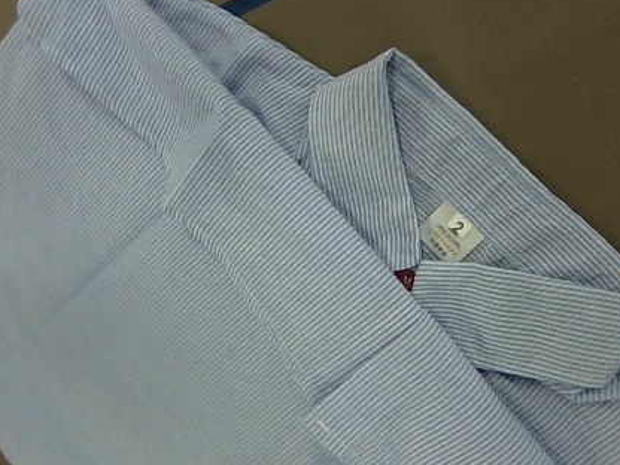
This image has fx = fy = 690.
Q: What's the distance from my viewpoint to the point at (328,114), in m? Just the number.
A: 0.331
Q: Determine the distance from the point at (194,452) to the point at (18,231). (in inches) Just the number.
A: 6.7
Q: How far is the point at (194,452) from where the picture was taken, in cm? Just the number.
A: 38.5
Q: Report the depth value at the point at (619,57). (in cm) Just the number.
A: 29.0
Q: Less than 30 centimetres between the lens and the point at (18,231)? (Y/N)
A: N
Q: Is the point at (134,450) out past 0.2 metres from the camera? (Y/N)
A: Y
